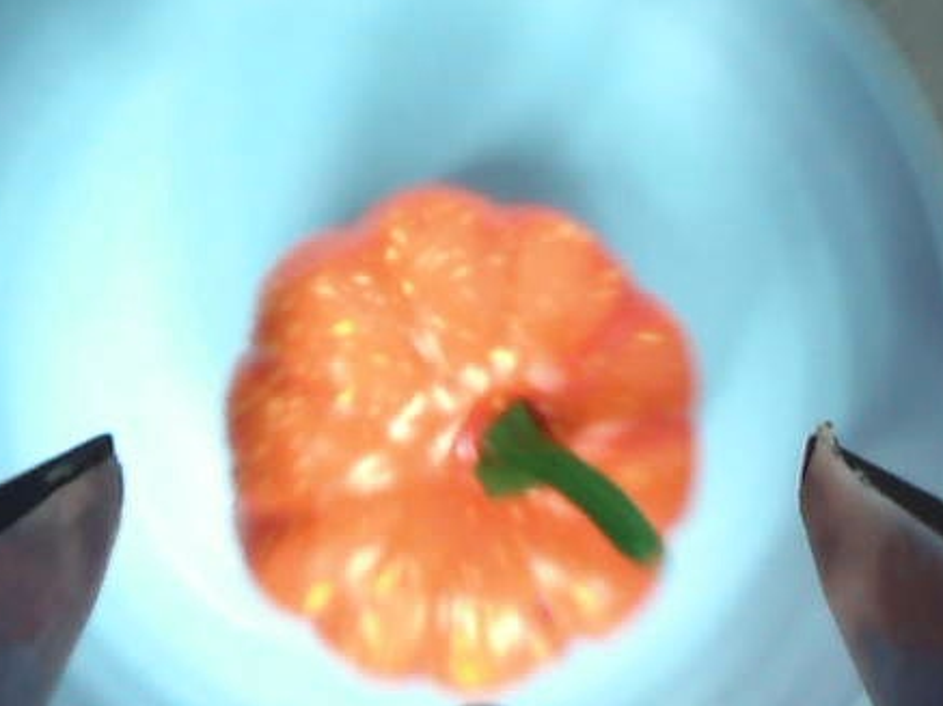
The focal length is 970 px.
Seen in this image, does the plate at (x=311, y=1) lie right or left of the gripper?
Left.
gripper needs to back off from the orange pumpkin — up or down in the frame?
Up.
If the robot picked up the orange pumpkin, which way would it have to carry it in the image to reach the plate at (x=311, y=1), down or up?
Up.
